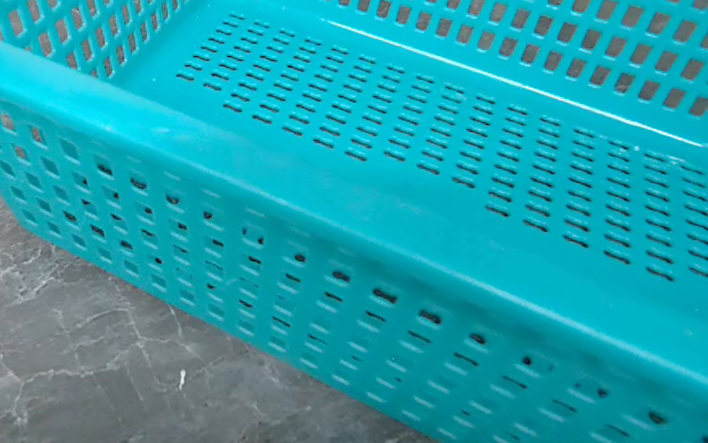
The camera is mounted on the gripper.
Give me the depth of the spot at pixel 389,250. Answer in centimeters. 10.9 cm.
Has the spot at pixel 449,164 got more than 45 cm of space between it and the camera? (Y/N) N.
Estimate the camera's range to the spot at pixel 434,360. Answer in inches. 6.1 in.
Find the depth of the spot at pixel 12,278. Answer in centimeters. 19.3 cm.
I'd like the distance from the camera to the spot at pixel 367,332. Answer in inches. 6.2 in.
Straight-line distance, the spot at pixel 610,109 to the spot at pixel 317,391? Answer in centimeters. 21.2 cm.
